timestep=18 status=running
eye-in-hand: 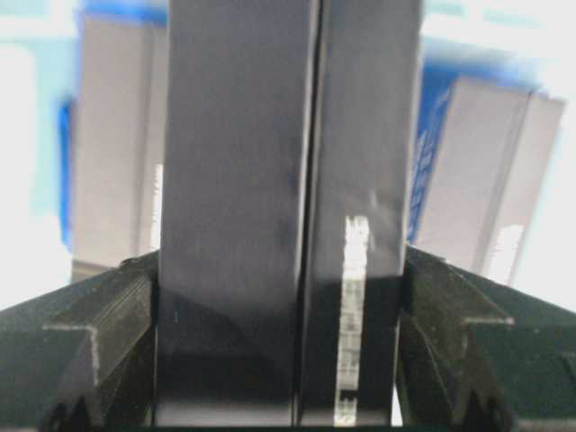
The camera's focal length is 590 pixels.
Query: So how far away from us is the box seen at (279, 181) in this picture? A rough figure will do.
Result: 10 centimetres
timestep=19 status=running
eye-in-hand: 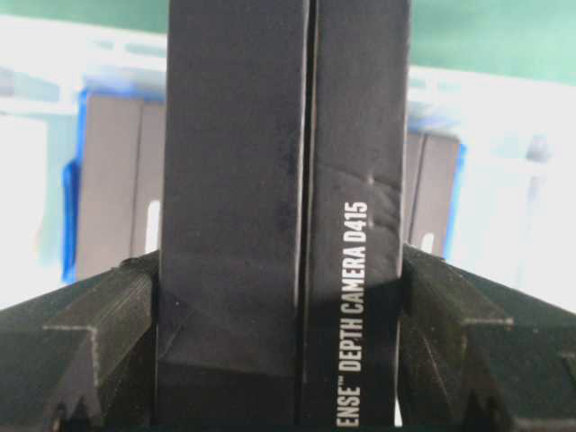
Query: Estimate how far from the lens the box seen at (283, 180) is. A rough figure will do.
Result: 10 centimetres
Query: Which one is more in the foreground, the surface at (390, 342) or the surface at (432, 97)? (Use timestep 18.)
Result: the surface at (390, 342)
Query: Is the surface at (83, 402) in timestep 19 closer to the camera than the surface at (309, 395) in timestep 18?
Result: yes
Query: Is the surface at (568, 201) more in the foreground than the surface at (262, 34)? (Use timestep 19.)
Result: no
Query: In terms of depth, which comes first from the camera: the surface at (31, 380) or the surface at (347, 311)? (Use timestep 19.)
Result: the surface at (31, 380)
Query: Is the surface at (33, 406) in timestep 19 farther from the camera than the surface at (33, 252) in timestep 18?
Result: no
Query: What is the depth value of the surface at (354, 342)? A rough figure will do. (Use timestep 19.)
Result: 11 centimetres
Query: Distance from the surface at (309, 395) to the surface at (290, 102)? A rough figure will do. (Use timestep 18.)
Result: 5 centimetres
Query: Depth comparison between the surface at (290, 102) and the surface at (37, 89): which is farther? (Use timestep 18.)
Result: the surface at (37, 89)
